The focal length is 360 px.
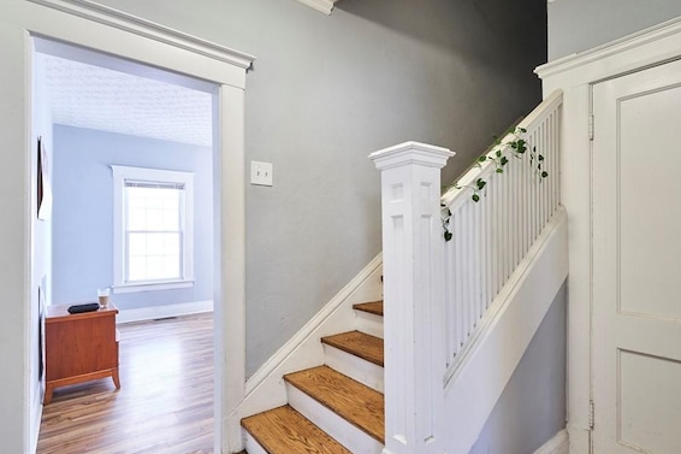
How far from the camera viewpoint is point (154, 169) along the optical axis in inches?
215

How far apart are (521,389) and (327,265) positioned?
1.15m

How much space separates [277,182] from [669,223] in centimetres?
180

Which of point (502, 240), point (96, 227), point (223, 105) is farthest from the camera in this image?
point (96, 227)

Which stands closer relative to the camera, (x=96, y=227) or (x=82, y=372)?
(x=82, y=372)

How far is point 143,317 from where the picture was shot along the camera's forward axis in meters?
5.34

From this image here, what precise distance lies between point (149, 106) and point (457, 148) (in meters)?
3.40

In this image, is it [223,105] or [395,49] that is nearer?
[223,105]

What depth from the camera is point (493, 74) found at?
3.05 metres

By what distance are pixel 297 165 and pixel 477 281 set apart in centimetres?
113

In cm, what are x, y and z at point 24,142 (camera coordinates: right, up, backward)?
(-114, 30, -135)

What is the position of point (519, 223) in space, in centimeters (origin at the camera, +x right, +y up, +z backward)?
(80, 2, -156)

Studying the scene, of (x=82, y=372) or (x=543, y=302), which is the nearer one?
(x=543, y=302)

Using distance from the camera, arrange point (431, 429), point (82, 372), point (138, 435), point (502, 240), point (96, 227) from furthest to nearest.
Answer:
point (96, 227), point (82, 372), point (138, 435), point (502, 240), point (431, 429)

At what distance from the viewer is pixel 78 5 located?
1.45 meters

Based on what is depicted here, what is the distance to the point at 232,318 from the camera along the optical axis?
176cm

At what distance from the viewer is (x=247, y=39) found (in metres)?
1.86

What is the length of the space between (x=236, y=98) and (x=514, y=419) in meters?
1.93

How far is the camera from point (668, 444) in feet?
4.71

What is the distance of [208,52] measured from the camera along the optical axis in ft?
5.64

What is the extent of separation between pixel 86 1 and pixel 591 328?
260 centimetres

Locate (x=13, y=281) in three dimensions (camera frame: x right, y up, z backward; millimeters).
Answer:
(-1149, -192, -1321)

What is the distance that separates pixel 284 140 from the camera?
76.8 inches
